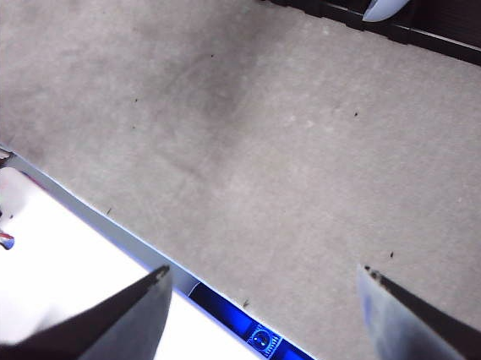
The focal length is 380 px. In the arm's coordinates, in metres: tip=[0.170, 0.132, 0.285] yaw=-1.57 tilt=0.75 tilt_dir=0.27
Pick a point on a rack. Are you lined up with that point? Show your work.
Rack: pixel (434, 38)
Going straight down, the gripper lands at: (334, 317)
Offset right in the image: about 0.125 m
Offset up in the image: about 0.293 m
Image right, in the arm's axes = (cos(yaw), sin(yaw)) = (cos(-1.57), sin(-1.57)) = (0.001, -1.000)
Image up, in the arm's axes = (-sin(yaw), cos(yaw)) = (1.000, 0.001)
Move = offset right * image right + offset up * image up = 0.125 * (0.001, -1.000) + 0.293 * (1.000, 0.001) = (0.293, -0.125) m
Target = tip + move = (0.170, 0.132) + (0.293, -0.125) = (0.463, 0.007) m
Length of the move = sqrt(0.293^2 + (-0.125)^2) = 0.319 m
Lined up (within 0.02 m)? 0.319 >= 0.02, so no
